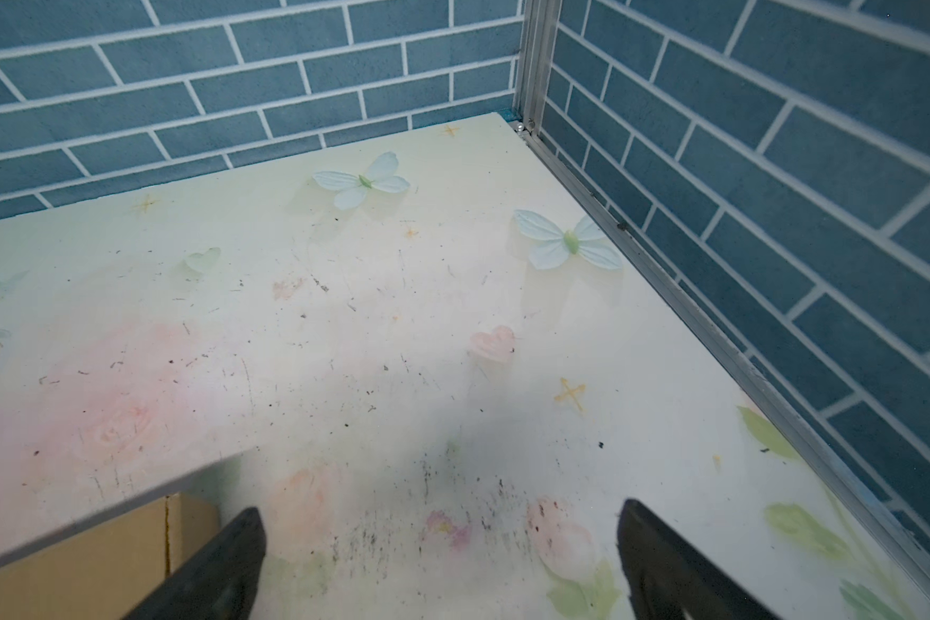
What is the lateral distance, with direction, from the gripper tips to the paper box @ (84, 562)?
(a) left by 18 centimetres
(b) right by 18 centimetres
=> a
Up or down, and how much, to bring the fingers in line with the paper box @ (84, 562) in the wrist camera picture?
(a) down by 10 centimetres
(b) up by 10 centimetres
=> a
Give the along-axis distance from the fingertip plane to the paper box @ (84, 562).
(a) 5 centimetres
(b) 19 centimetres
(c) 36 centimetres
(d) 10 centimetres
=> a
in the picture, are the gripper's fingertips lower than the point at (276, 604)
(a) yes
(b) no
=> b
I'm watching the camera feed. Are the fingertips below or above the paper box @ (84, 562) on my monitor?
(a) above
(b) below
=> a
